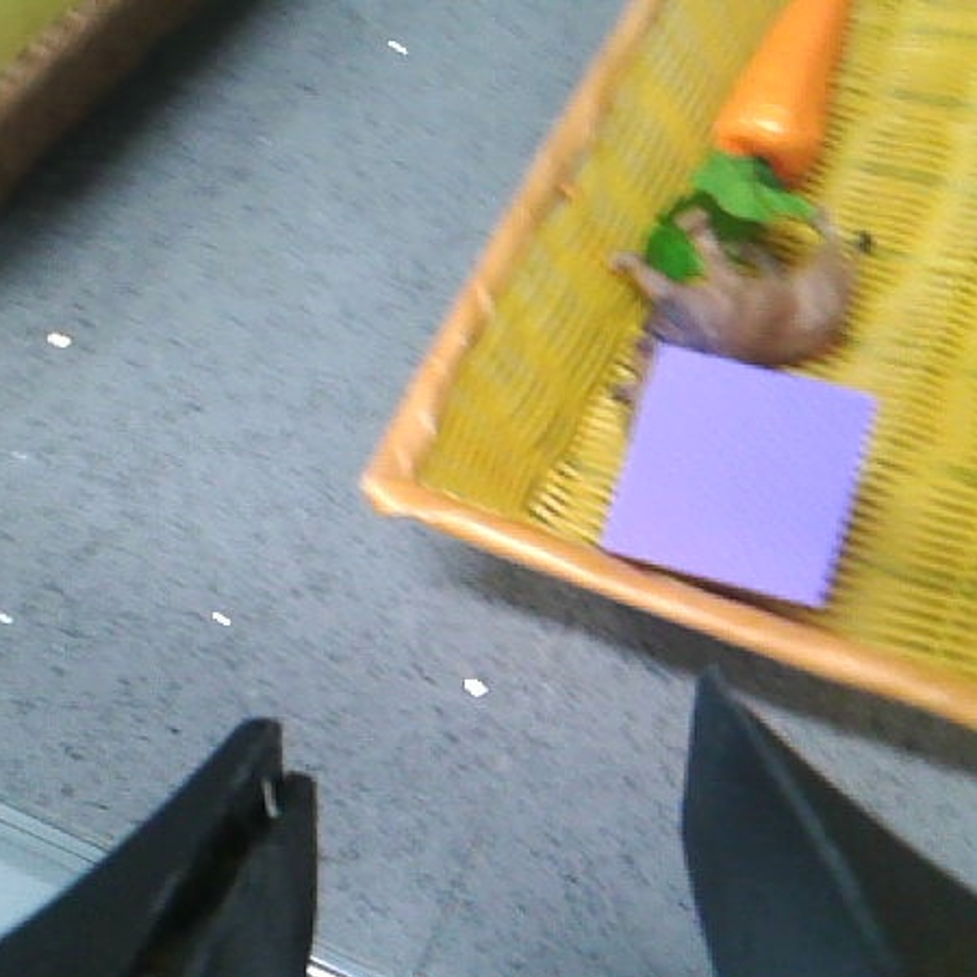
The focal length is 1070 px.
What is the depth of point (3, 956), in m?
0.07
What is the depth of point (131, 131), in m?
0.48
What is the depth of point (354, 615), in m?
0.35
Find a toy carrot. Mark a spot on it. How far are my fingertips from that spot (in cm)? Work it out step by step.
Where the fingertips would meet: pixel (498, 789), depth ~ 11.7 cm
Toy carrot: pixel (787, 90), depth ~ 41.3 cm
Forward = object depth - fingertip depth = 41.3 - 11.7 = 29.6 cm
Right of the fingertips ~ 11.8 cm
Down from the fingertips ~ -18.7 cm
Total distance = sqrt(forward**2 + right**2 + down**2) = sqrt(29.6**2 + 11.8**2 + (-18.7)**2) = 36.9 cm
